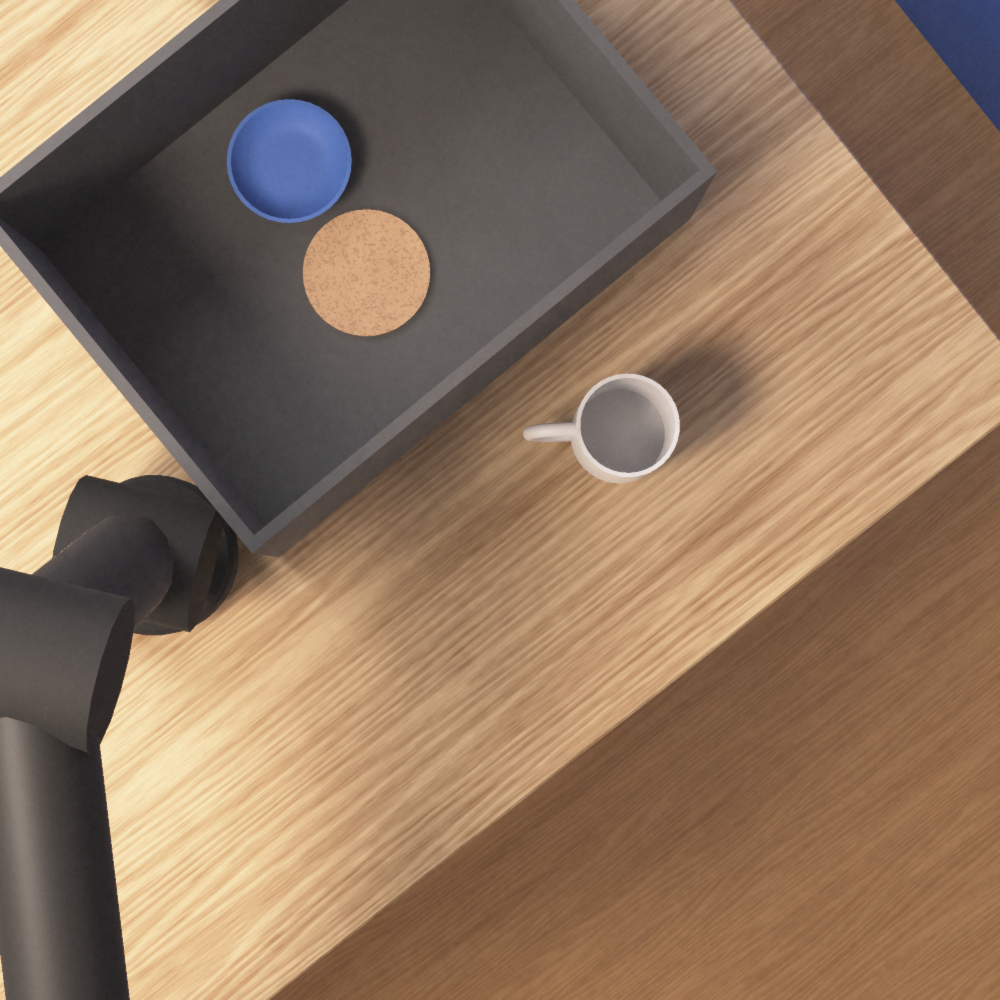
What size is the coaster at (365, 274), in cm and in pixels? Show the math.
Real size ≈ 9.5 cm
Edge pixels: (338, 329), (394, 216)
Size in the image = √((394 − 338)² + (329 − 216)²) = 126 px
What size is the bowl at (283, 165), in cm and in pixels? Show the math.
Real size ≈ 9.2 cm
Edge pixels: (245, 204), (332, 117)
Size in the image = √((332 − 245)² + (204 − 117)²) = 123 px
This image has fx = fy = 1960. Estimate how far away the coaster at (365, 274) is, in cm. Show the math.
Depth = focal length × real size / size in the image = 1960 × 9.5 / 126 = 147.8 cm
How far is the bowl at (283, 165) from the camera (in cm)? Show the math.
Depth = focal length × real size / size in the image = 1960 × 9.2 / 123 = 146.6 cm
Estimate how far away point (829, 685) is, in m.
2.119
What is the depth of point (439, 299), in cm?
146.7
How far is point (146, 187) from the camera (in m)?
1.469
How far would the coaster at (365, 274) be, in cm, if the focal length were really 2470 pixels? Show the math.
Depth = focal length × real size / size in the image = 2470 × 9.5 / 126 = 186.2 cm
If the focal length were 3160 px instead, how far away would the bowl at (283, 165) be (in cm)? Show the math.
Depth = focal length × real size / size in the image = 3160 × 9.2 / 123 = 236.4 cm
